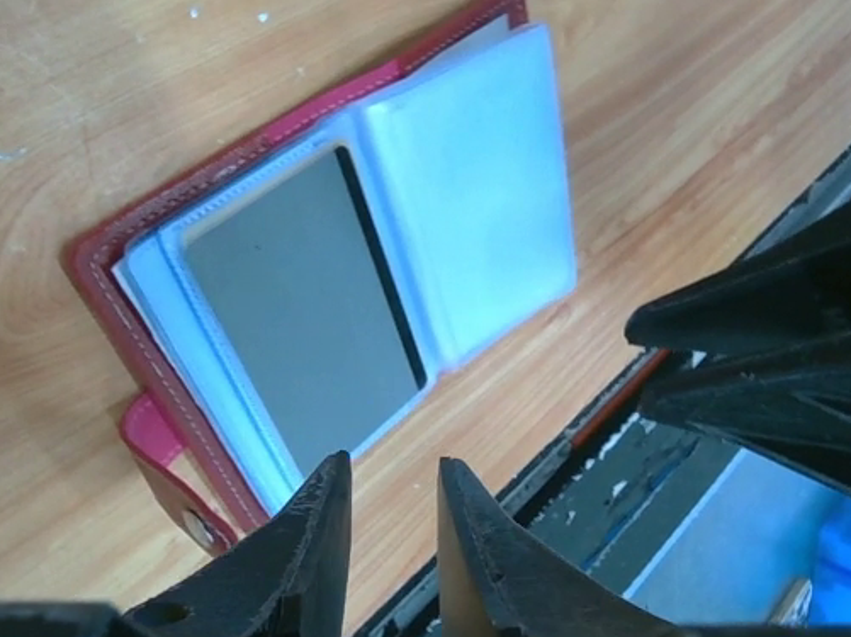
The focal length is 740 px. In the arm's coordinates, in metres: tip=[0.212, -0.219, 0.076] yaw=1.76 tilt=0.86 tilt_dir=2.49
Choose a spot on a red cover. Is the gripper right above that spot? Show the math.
Red cover: pixel (163, 423)
Going straight down, the gripper lands at: (237, 384)
Error right in the picture ~ -0.018 m
Error up in the picture ~ -0.009 m
Picture right, in the arm's axes = (cos(yaw), sin(yaw)) = (cos(1.76), sin(1.76)) = (-0.188, 0.982)
Picture up, in the arm's axes = (-sin(yaw), cos(yaw)) = (-0.982, -0.188)
Move = error right * picture right + error up * picture up = -0.018 * (-0.188, 0.982) + (-0.009) * (-0.982, -0.188) = (0.012, -0.016) m
Target = tip + move = (0.212, -0.219) + (0.012, -0.016) = (0.224, -0.235) m
Length of the move = sqrt(0.012**2 + (-0.016)**2) = 0.02000 m
Lined up (within 0.02 m)? 0.02000 >= 0.02, so no
